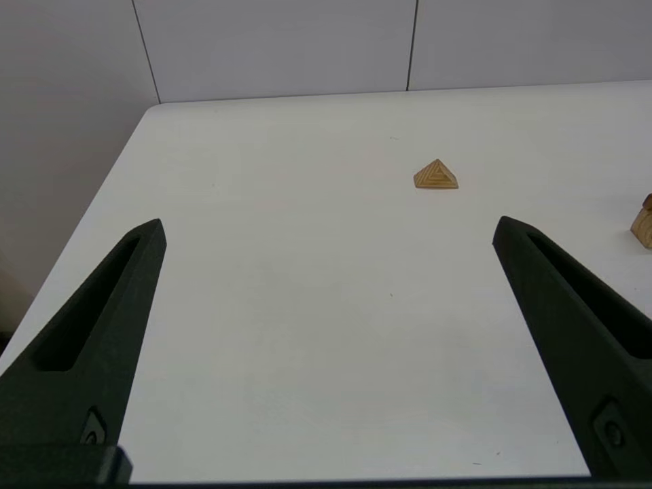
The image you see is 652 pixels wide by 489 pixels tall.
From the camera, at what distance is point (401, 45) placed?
0.661 metres

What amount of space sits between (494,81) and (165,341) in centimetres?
63.4

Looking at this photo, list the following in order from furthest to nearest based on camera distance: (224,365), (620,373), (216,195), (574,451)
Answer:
(216,195) > (224,365) > (574,451) > (620,373)

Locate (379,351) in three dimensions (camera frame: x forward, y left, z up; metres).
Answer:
(0.339, -0.041, -0.082)

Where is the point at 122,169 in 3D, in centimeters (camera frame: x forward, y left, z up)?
(54.2, 25.8, 9.5)

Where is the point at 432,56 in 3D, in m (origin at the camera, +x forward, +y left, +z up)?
(0.674, -0.160, 0.286)

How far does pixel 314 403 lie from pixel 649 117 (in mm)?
633

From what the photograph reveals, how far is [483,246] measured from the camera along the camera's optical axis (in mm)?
430

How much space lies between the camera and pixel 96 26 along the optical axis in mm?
613

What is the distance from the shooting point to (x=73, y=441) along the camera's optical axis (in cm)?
6.2

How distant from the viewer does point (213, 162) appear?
0.552 metres

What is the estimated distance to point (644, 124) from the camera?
61.8 cm

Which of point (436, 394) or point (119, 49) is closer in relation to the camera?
point (436, 394)

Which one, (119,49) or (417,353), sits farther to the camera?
(119,49)

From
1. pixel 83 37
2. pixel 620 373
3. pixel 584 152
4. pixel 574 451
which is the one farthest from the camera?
pixel 83 37

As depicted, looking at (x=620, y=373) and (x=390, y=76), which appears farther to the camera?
(x=390, y=76)

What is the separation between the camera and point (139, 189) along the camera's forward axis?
0.506m

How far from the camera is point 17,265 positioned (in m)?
0.934

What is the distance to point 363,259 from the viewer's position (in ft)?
1.367

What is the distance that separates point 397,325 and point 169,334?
185 mm

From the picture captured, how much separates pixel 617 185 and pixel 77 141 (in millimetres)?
799

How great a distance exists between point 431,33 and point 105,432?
0.699m
